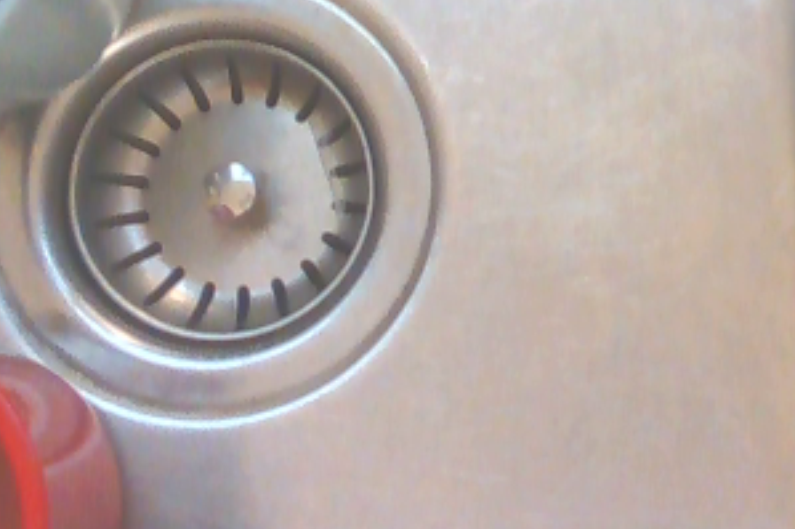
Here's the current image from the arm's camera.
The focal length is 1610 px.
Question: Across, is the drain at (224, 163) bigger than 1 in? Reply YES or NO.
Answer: YES

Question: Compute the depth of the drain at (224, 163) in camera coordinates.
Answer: 38.9 cm

